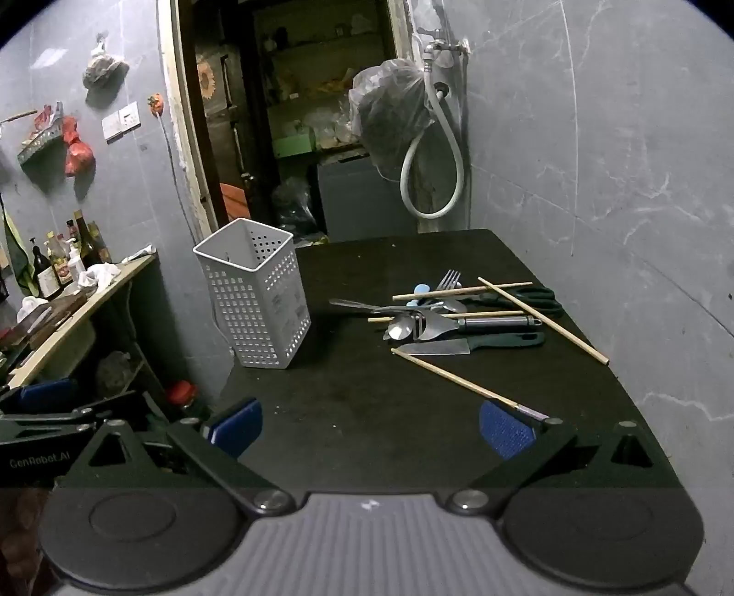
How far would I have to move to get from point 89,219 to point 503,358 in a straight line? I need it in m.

1.458m.

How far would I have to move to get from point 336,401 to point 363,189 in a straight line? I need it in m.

1.125m.

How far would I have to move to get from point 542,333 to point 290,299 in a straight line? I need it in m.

0.328m.

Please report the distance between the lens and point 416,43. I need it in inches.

28.7in.

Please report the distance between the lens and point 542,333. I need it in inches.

15.9in.

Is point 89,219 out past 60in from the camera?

Nope.

